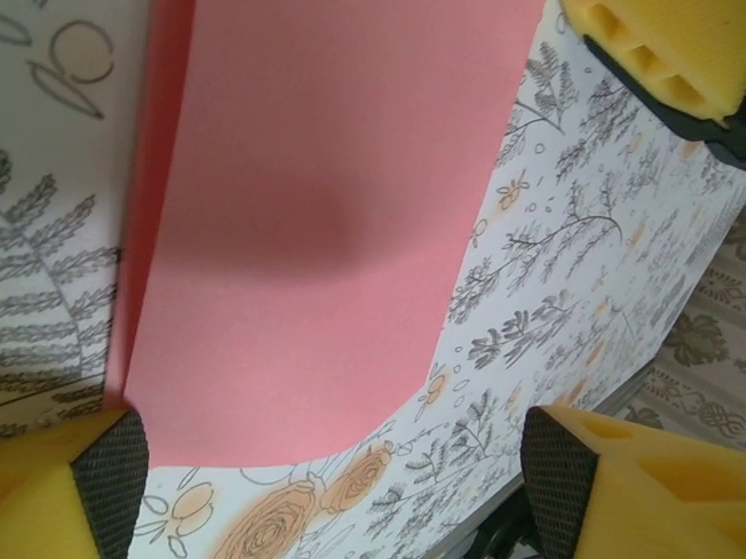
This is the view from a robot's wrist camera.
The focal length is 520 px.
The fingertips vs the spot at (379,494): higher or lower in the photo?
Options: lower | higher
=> higher
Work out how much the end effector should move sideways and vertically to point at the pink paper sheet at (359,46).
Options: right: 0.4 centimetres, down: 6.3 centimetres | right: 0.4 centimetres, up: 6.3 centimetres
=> right: 0.4 centimetres, up: 6.3 centimetres
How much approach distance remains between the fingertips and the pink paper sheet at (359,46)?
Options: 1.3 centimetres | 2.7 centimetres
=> 2.7 centimetres
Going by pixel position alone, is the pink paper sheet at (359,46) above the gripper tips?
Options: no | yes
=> yes
